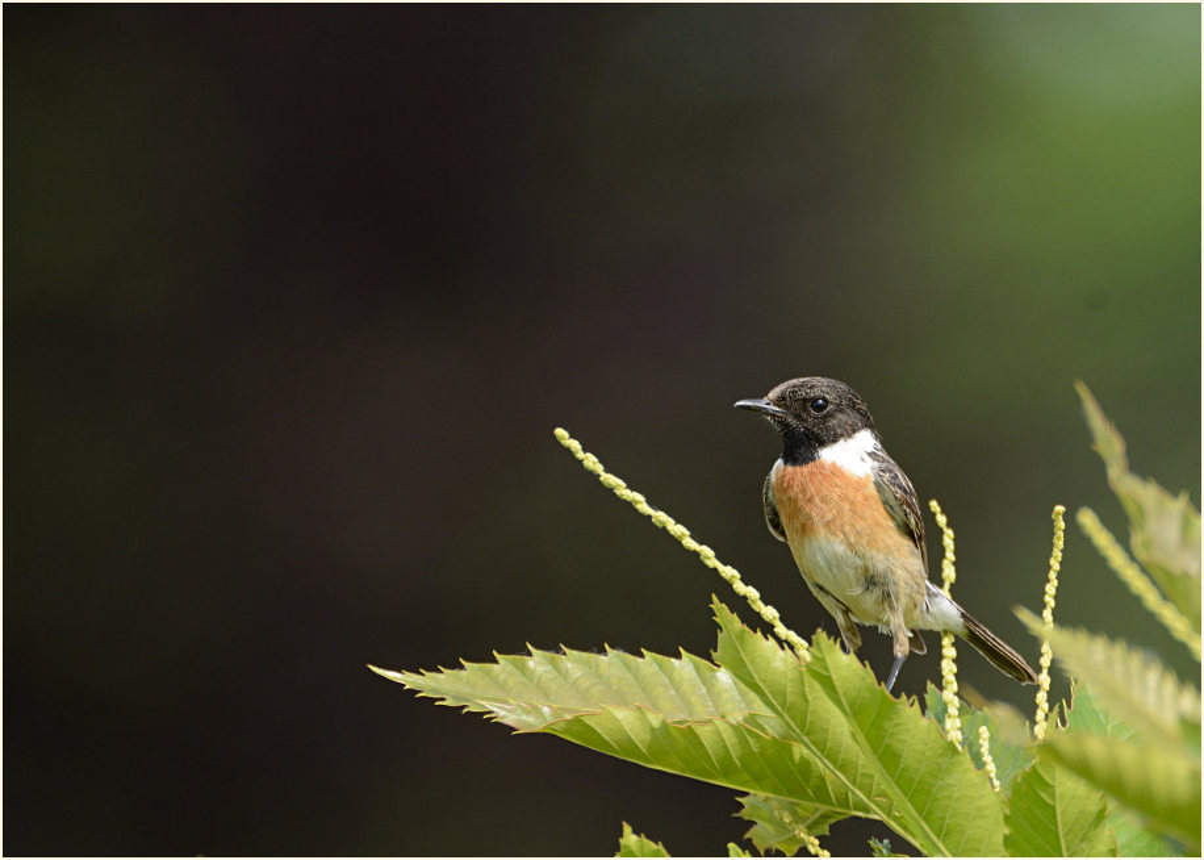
The 3D distance between the yellow-green catkin at (685, 542) and the green serrated leaf at (582, 688) comes to 0.055 m.
